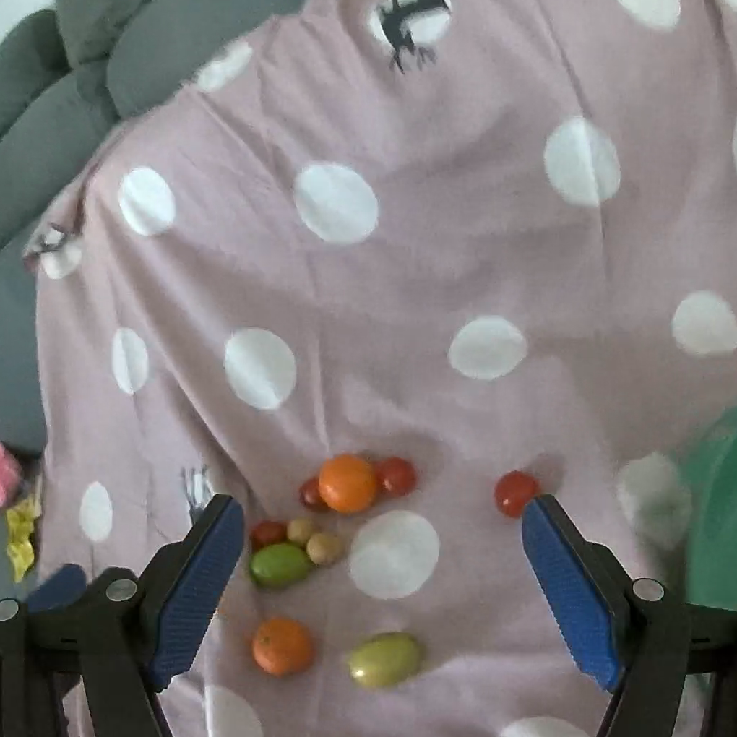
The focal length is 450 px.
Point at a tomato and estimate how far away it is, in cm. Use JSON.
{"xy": [516, 487], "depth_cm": 27.2}
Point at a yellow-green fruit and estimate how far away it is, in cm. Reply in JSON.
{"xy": [384, 660], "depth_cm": 21.7}
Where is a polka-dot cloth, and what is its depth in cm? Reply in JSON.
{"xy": [545, 246], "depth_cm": 33.4}
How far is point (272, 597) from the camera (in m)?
0.303
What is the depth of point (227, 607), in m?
0.272
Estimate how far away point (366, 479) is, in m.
0.317
